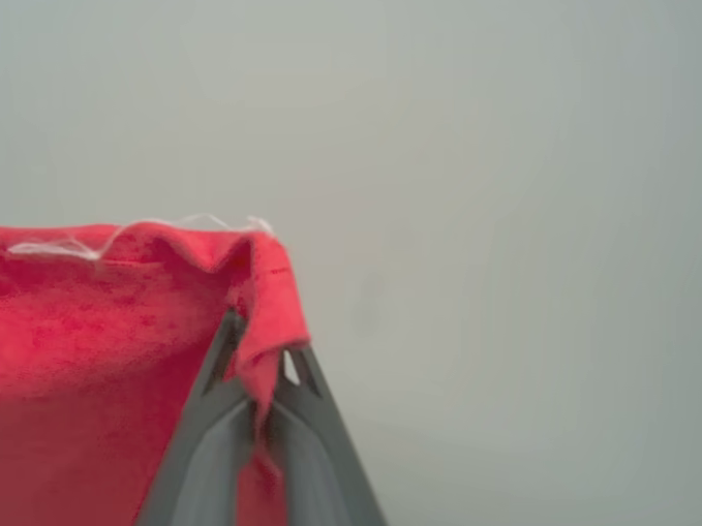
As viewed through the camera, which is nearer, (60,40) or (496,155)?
(496,155)

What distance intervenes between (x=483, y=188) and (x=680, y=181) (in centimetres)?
13.5

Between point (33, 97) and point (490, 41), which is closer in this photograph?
point (490, 41)

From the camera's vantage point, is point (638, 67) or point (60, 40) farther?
point (60, 40)

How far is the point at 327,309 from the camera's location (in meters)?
0.549

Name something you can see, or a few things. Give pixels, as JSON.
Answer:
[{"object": "loose white thread", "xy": [61, 250]}]

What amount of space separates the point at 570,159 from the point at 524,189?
0.039m

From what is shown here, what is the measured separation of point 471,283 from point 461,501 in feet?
0.874

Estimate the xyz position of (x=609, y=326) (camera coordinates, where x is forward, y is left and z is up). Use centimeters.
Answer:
(48.1, -21.5, -5.4)

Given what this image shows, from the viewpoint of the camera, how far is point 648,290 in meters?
0.462

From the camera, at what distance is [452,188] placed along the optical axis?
0.469 meters

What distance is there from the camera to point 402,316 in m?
0.530

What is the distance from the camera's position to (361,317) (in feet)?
1.781

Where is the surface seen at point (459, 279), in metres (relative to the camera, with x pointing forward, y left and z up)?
(0.500, -0.096, -0.016)

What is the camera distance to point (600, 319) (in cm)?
48.1

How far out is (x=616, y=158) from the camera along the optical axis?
1.412ft

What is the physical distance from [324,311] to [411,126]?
8.24 inches

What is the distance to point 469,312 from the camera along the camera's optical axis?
0.510m
